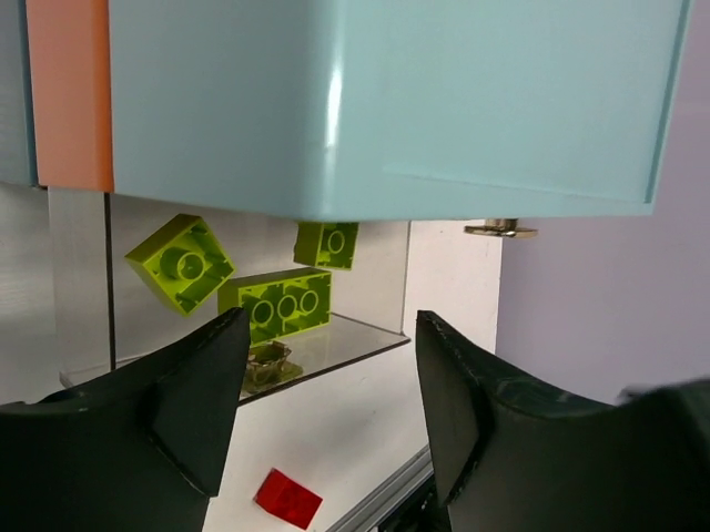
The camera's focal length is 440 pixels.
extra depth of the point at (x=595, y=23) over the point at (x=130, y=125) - 5.6 centimeters
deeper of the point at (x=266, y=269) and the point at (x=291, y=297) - the point at (x=266, y=269)
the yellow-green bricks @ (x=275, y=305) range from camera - 23.3 centimeters
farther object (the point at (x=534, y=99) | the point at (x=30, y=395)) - the point at (x=30, y=395)
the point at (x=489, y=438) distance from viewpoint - 7.0 centimeters
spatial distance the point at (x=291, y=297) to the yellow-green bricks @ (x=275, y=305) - 1.1 centimeters
